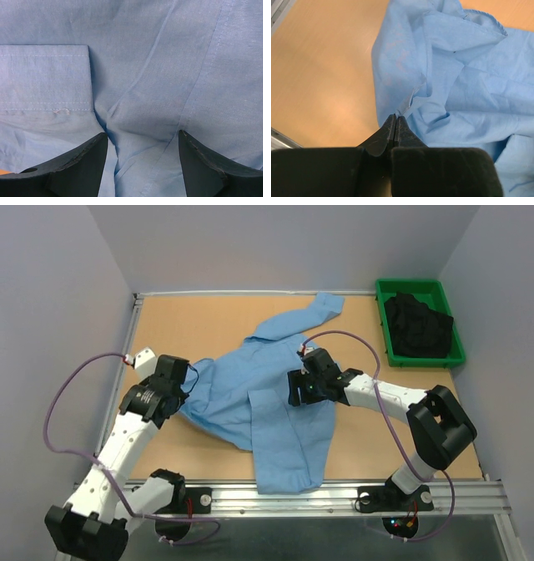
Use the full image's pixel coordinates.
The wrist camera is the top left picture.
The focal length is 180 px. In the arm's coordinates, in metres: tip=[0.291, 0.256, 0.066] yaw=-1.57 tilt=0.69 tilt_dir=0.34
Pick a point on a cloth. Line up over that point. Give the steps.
Cloth: pixel (148, 92)
Spot straight below the gripper: (147, 129)
Gap right in the image ≈ 0.002 m
Gap up in the image ≈ 0.034 m
Image right, in the arm's axes = (cos(yaw), sin(yaw)) = (cos(-1.57), sin(-1.57)) = (0.001, -1.000)
Image up, in the arm's axes = (-sin(yaw), cos(yaw)) = (1.000, 0.001)
Move = gap right × image right + gap up × image up = 0.002 × (0.001, -1.000) + 0.034 × (1.000, 0.001) = (0.034, -0.002) m
Target = tip + move = (0.291, 0.256) + (0.034, -0.002) = (0.325, 0.254) m
Length of the move = √(0.034² + (-0.002)²) = 0.034 m
Lined up already (within 0.02 m)? 0.034 ≥ 0.02, so no
